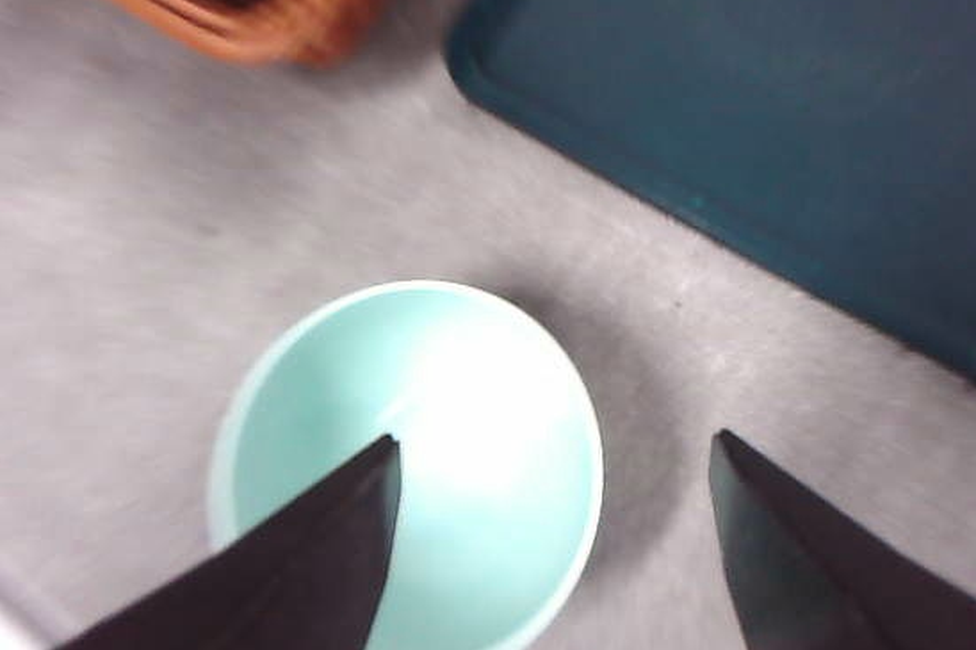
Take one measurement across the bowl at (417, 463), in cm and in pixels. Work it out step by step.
Real size ≈ 12.3 cm
Edges: (279, 338), (554, 617)
Size in the image = √((554 - 279)² + (617 - 338)²) = 392 px
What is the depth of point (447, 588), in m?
0.259
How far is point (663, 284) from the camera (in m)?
0.303
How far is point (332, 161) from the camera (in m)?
0.340
